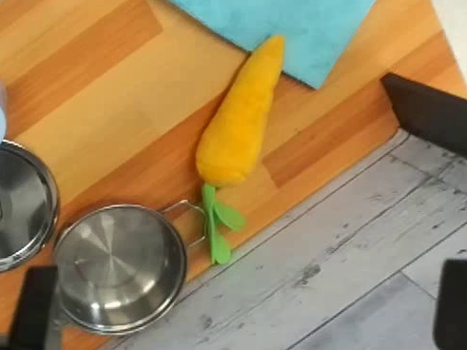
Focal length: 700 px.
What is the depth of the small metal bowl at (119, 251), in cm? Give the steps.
Real size ≈ 9.3 cm
Edges: (115, 205), (128, 333)
Apparent size = √((128 - 115)² + (333 - 205)²) = 129 px
Distance from the camera = focal length × real size / apparent size = 700 × 9.3 / 129 = 50.5 cm
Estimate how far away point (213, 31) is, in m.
0.470
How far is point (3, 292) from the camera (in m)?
0.503
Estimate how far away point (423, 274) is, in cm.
40.0
